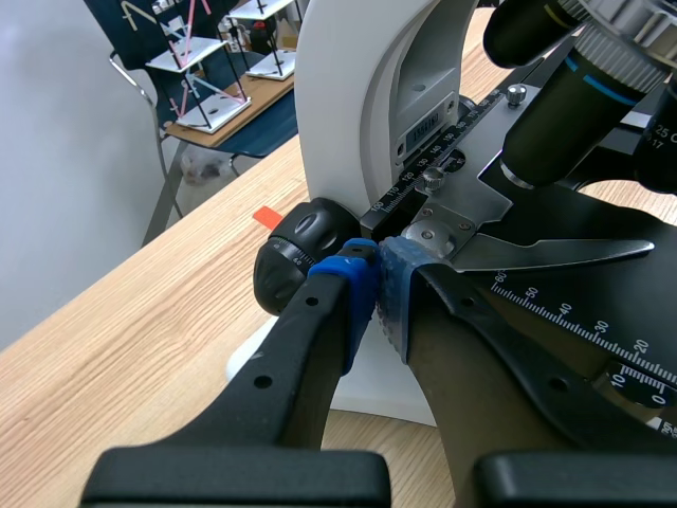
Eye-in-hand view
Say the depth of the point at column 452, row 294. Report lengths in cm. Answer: 9.5
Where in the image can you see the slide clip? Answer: column 529, row 253
